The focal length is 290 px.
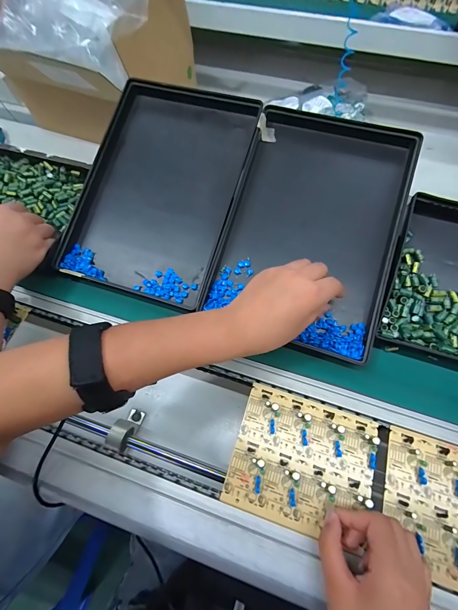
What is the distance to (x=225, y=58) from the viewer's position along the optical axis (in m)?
0.681

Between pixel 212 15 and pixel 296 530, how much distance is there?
87.6 cm

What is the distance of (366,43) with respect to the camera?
58.8 centimetres

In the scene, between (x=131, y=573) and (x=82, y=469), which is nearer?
(x=82, y=469)

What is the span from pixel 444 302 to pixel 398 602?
10.81 inches

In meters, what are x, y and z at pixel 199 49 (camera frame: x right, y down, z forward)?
(-0.064, -0.559, 0.641)

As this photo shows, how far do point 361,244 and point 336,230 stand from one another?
35mm

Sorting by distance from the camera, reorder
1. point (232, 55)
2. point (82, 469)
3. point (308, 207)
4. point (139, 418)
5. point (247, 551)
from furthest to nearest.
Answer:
point (232, 55), point (139, 418), point (308, 207), point (82, 469), point (247, 551)

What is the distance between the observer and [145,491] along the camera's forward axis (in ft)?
0.919

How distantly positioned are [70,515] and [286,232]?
0.531m

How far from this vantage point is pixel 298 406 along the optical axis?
321mm

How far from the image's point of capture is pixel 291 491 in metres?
0.286

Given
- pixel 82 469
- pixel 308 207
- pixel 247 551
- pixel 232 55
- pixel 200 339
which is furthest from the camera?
pixel 232 55

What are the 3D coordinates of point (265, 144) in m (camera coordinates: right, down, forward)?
(0.048, -0.214, 0.390)

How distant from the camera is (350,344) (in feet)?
1.058

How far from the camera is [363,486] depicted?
290 mm

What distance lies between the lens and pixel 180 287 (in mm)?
364

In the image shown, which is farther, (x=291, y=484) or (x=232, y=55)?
(x=232, y=55)

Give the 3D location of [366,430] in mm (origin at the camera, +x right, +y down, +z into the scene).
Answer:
(145, 133, 309)

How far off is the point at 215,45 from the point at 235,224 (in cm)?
55.1

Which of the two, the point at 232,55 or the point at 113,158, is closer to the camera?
the point at 113,158

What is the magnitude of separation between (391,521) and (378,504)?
0.038 m

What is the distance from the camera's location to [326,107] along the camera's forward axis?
0.579m
